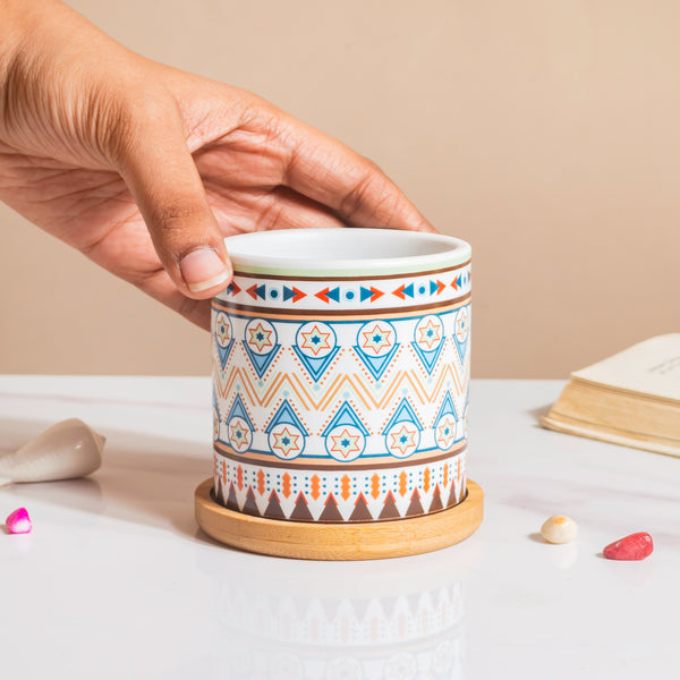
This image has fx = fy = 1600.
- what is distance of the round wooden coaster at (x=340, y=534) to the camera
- Approx. 19.2 in
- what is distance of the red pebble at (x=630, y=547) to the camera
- Approx. 19.6 in
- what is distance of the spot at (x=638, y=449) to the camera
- Approx. 24.4 in
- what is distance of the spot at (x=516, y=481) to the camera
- Approx. 22.7 in
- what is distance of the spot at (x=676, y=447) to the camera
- Approx. 24.2 in
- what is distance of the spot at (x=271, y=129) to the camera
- Approx. 24.9 in
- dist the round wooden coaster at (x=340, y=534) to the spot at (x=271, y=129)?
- Approx. 8.0 in
